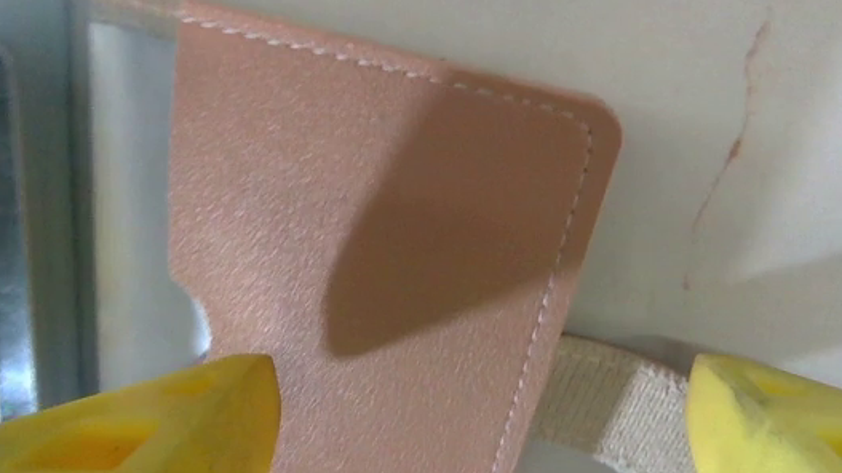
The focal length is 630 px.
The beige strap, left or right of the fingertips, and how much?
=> right by 2.4 centimetres
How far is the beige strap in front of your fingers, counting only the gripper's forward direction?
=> 0.8 centimetres
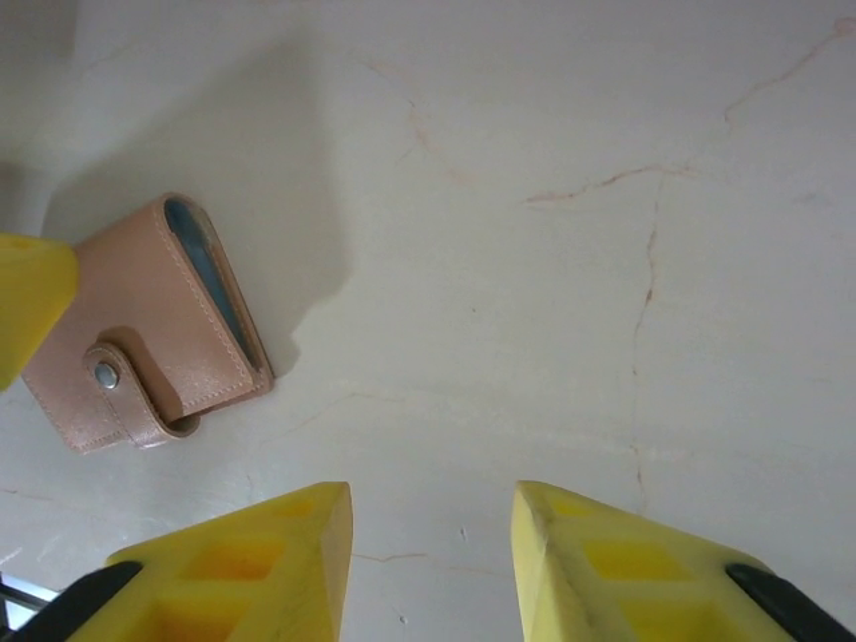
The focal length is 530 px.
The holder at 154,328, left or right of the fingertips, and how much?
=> left by 9.6 centimetres
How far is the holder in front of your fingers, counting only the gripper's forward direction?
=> 9.0 centimetres
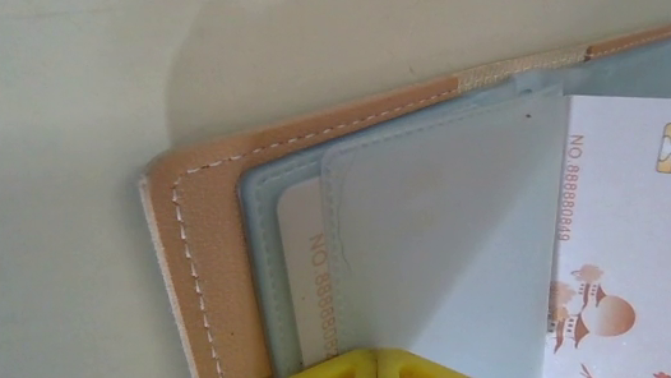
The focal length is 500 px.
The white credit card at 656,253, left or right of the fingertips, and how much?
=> right by 6.6 centimetres
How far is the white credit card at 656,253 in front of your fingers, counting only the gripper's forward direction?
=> 3.0 centimetres
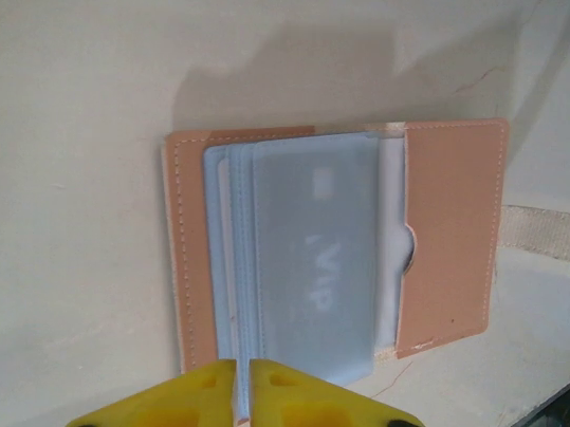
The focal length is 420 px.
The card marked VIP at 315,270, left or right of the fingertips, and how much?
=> right by 2.6 centimetres
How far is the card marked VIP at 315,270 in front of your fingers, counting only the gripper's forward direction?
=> 5.5 centimetres
